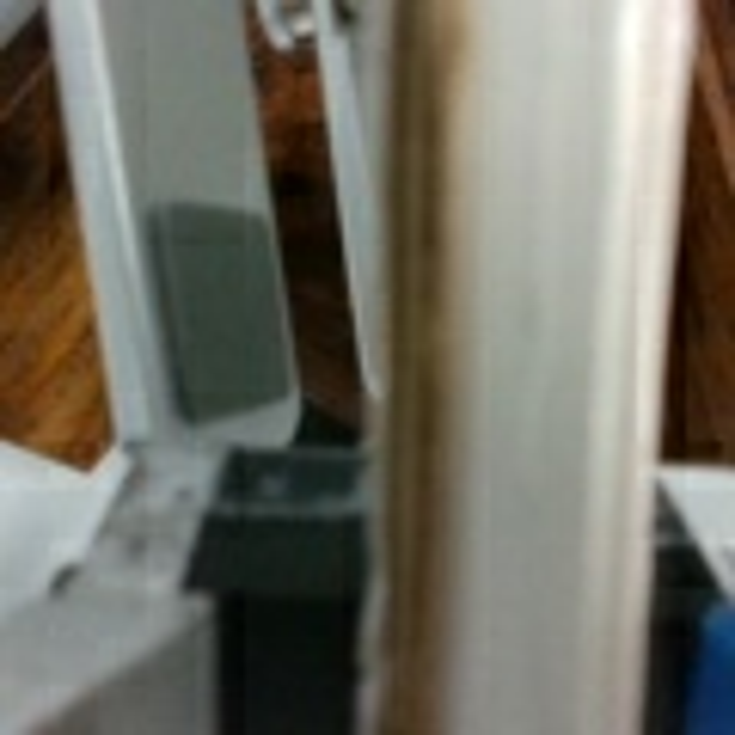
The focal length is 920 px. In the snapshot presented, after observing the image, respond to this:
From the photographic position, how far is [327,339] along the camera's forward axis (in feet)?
1.233

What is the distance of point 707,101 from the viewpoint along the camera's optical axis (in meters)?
0.193

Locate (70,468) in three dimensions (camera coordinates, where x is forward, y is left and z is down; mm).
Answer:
(343, 120, 26)

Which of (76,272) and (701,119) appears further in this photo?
(76,272)

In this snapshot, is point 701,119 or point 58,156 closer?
point 701,119

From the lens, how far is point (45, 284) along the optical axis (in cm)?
26.5

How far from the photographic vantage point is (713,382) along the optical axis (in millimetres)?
238

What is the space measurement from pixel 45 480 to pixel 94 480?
0.027m

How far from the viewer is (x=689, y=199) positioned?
0.213 meters

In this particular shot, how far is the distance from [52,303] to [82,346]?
28mm

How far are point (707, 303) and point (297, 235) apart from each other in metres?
0.187

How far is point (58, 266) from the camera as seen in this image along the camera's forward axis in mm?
265

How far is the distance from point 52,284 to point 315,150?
125 millimetres

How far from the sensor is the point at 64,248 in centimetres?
26.3

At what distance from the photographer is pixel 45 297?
268 millimetres

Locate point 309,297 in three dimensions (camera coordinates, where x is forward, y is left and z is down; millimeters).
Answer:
(374, 36, -40)

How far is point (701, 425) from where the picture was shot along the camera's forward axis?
0.252 meters

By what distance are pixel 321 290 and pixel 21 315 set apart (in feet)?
0.434

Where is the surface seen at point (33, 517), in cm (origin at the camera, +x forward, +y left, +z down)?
(36.0, 14.0, 4.7)
